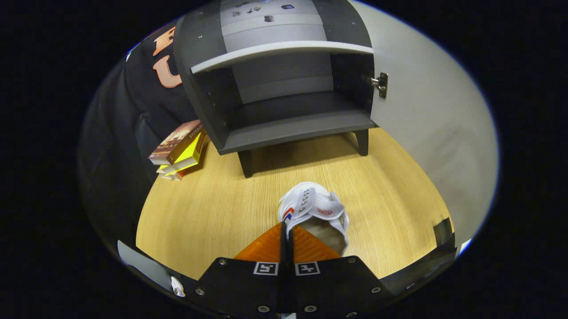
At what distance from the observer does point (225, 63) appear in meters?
0.180

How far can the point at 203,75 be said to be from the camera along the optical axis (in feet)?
0.635

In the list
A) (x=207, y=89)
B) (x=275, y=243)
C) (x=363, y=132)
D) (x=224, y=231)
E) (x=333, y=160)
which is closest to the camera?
(x=275, y=243)

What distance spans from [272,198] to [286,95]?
0.420m

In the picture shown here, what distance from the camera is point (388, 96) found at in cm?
18.4

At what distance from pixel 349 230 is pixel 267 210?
0.587 feet

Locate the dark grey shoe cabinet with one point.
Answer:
(284,126)

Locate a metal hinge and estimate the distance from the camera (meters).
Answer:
(379,83), 0.187 meters

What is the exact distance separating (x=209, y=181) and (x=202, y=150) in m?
0.215

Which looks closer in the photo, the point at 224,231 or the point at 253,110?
the point at 224,231

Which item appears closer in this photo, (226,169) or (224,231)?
(224,231)

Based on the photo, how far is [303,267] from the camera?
0.206 ft

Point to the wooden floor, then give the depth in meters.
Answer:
[213,208], 0.325 meters

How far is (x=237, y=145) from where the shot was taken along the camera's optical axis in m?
0.277

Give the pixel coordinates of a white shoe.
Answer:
(316, 208)

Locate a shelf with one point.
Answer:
(278,49)

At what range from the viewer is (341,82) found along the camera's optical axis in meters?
0.378

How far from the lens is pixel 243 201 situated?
0.329 meters

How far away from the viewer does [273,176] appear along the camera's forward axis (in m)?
0.369

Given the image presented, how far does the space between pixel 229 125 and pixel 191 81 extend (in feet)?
0.577

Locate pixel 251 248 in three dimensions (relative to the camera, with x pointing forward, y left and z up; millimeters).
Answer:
(91, 28, -73)

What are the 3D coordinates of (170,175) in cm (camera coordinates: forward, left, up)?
(40.2, 43.0, -4.1)
